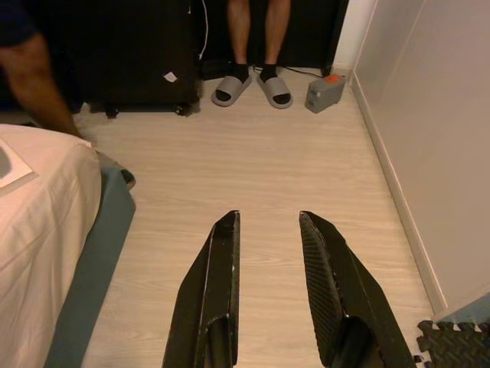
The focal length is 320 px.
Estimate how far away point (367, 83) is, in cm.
133.1
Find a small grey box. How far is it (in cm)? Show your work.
Position in the image: (324, 93)
Edge pixels: (306, 102), (345, 82)
Size in pixels = sqrt((345 - 306)**2 + (102 - 82)**2) = 44 px
Real size ~ 19.1 cm
Depth = focal length * real size / size in pixels = 320 * 19.1 / 44 = 138.9 cm
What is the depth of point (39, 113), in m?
0.950
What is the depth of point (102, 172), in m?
0.868
